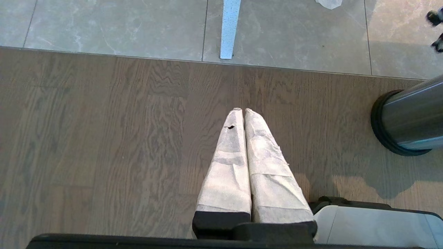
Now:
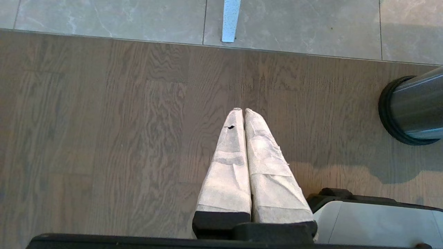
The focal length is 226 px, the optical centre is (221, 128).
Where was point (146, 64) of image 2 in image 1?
[148, 79]
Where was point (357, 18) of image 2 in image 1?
[347, 37]
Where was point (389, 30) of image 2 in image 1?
[377, 48]
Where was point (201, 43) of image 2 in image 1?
[200, 60]
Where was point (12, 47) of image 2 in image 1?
[21, 64]
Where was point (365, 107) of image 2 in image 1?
[358, 119]
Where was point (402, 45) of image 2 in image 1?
[390, 61]
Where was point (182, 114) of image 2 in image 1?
[182, 127]
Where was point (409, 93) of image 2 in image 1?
[398, 106]
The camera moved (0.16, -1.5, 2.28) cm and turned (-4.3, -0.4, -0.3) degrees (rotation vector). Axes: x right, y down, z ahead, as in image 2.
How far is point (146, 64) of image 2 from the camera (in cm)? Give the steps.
In image 1: (148, 79)
Lens distortion: small
Without the rotation = (148, 79) rotated by (4.3, 0.4, 0.3) degrees = (149, 61)
Disparity in x = 149 - 146 = 3 px, too small to triangulate
Estimated depth: about 72.9 cm
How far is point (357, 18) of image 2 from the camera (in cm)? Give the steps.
In image 1: (347, 37)
Lens distortion: small
Without the rotation = (347, 37) rotated by (4.3, 0.4, 0.3) degrees = (354, 17)
Disparity in x = 354 - 357 = -3 px, too small to triangulate
Estimated depth: about 77.8 cm
